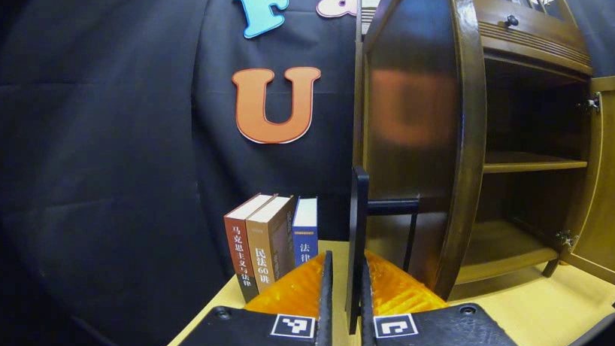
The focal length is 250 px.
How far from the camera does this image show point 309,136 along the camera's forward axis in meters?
0.768

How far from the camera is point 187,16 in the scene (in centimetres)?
59.5

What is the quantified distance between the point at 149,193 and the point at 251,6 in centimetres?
82.5

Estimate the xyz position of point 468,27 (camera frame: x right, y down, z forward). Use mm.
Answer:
(82, -85, 82)

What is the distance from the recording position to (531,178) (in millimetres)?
482

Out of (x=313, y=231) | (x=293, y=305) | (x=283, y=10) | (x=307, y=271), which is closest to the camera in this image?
(x=293, y=305)

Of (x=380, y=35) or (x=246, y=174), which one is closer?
(x=380, y=35)

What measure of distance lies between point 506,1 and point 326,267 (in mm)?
548

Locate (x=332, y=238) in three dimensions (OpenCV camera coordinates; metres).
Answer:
(0.083, 0.265, 0.828)

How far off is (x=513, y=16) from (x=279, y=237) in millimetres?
607

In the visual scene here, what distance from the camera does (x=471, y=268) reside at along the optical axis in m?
0.396

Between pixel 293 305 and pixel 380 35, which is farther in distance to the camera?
pixel 380 35

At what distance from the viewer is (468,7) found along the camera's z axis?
7.9cm

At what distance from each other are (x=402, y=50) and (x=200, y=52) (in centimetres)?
82.8

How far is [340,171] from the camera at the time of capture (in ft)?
2.546

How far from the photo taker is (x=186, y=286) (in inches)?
27.07

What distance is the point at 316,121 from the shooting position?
755mm

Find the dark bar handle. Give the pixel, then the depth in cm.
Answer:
(360, 227), 11.0 cm
